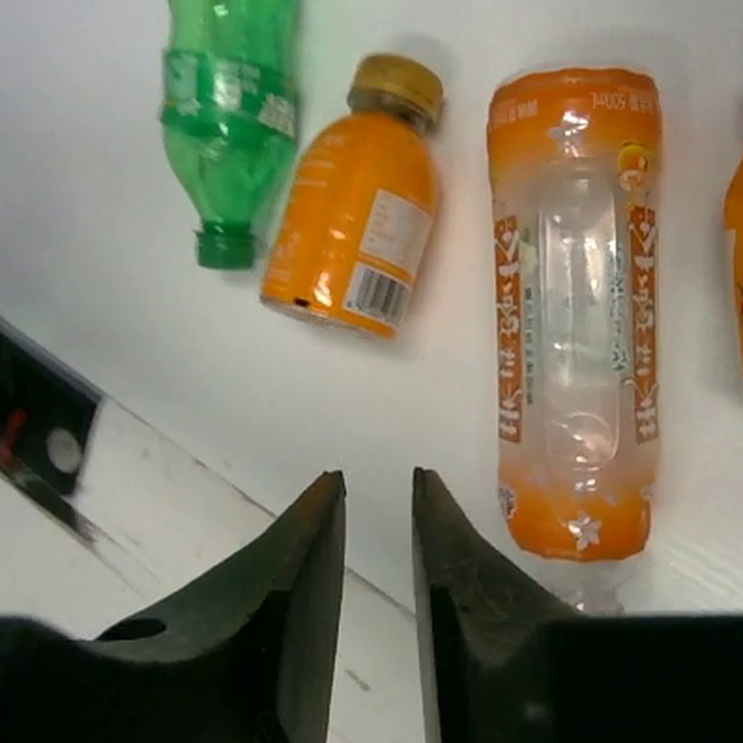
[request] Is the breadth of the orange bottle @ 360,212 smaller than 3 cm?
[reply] no
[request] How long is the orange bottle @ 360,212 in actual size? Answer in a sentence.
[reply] The real-world length of the orange bottle @ 360,212 comes to approximately 11.8 cm.
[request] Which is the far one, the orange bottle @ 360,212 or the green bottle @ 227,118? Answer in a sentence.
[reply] In this photo, of the orange bottle @ 360,212 and the green bottle @ 227,118, the more distant one is the green bottle.
